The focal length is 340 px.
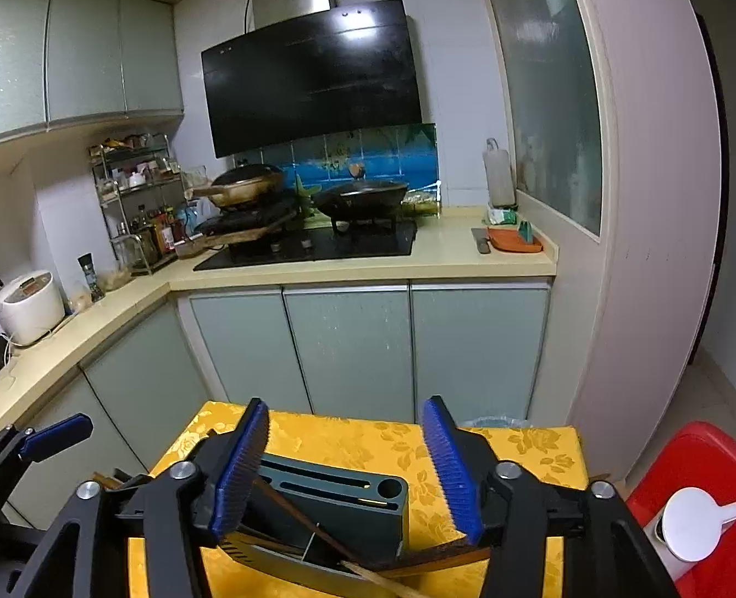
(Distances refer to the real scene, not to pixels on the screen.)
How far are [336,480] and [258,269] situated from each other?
82.1cm

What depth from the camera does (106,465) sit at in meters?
0.669

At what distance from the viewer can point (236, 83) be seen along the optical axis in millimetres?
1073

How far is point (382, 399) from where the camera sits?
105.8 centimetres

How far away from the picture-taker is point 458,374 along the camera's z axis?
967 millimetres

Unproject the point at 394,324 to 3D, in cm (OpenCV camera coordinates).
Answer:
(7.3, 6.8, 92.9)

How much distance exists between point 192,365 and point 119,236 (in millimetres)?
631

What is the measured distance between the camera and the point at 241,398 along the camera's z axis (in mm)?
1199

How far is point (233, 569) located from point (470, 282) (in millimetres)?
788

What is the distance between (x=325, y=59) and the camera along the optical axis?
1002 mm

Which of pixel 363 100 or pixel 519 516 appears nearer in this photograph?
pixel 519 516

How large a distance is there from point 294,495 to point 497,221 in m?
1.127

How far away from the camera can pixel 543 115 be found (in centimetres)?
73.0

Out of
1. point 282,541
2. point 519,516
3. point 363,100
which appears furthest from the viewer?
point 363,100

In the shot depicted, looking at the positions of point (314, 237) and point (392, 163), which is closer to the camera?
point (314, 237)

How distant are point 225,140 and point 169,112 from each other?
0.381m

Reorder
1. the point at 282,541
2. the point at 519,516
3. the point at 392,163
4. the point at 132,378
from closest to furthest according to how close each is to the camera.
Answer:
the point at 519,516, the point at 282,541, the point at 132,378, the point at 392,163

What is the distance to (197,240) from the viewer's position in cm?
125.7

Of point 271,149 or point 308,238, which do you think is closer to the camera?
point 308,238

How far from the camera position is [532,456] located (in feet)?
1.316

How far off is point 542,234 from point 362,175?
1.914 feet

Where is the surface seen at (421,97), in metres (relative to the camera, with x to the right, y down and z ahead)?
(0.215, -0.778, 1.131)

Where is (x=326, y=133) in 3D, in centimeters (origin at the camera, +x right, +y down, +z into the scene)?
(-14.2, -61.0, 113.7)
